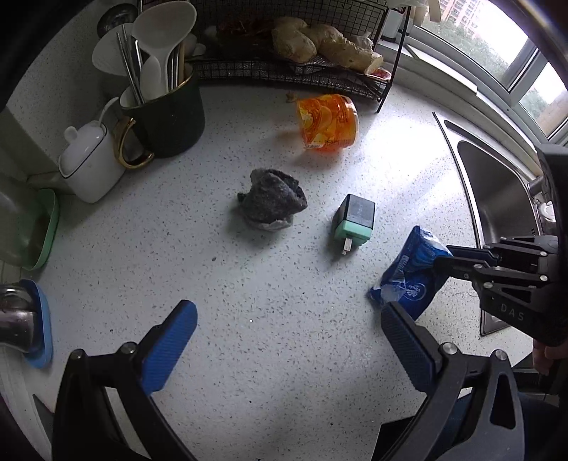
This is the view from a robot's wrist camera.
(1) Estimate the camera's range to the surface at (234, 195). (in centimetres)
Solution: 21.8
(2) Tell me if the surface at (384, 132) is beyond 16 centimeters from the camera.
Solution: Yes.
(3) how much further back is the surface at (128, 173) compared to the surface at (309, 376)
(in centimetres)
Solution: 4.9
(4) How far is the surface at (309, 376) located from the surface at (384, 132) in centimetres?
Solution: 32.8
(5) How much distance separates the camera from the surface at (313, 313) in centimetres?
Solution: 18.7
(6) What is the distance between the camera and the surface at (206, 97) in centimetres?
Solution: 26.8
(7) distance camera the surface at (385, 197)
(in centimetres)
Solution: 23.4
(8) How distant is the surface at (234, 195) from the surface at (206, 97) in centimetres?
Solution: 19.3
